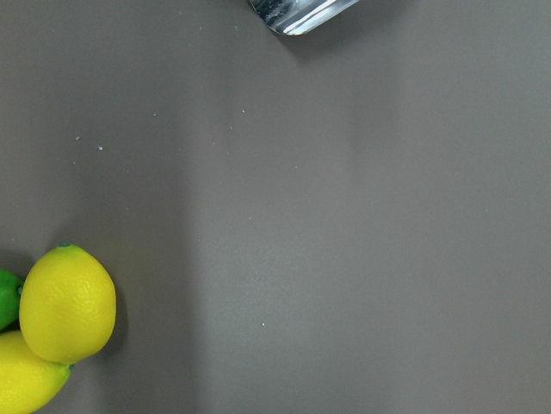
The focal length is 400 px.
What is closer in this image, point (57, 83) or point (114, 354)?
point (57, 83)

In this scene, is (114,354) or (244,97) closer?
(244,97)

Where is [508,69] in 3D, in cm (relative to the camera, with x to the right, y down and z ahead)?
(18.6, -10.9, 31.8)

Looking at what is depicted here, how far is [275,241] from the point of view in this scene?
0.336 m

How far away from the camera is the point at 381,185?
0.330 meters

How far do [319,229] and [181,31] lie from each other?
19.3 cm

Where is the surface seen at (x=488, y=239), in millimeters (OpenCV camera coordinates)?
(181, 29, 340)

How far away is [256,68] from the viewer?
1.030 ft

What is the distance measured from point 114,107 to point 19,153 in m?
0.087

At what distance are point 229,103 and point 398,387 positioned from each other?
28.9cm

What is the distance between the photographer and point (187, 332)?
347 millimetres

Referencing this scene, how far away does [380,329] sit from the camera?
350 millimetres

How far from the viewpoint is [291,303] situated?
1.131 feet

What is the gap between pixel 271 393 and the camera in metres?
0.357

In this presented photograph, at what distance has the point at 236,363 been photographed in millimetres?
352

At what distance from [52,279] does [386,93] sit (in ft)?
0.943

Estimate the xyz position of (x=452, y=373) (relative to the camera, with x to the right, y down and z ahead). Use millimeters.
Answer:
(159, 152, 359)

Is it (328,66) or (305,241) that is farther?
(305,241)

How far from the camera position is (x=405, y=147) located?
326 millimetres

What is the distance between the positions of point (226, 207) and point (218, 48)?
12.6cm

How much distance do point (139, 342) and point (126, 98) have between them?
207 millimetres
